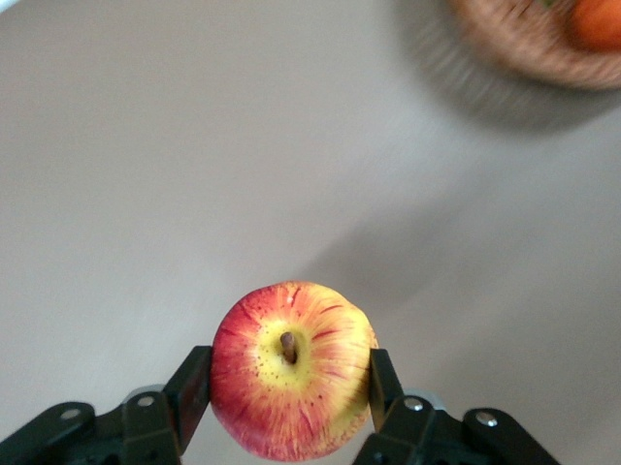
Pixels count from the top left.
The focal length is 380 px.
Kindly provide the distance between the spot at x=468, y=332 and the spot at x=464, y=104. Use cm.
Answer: I'd say 20.7 cm.
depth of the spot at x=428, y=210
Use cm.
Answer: Maybe 33.5 cm.
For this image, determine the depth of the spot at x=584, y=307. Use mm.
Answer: Estimated at 338 mm.
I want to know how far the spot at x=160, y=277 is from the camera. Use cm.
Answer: Around 31.6 cm.
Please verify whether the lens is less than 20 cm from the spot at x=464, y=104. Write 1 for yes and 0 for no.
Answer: 0
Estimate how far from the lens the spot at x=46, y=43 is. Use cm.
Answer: About 32.3 cm.
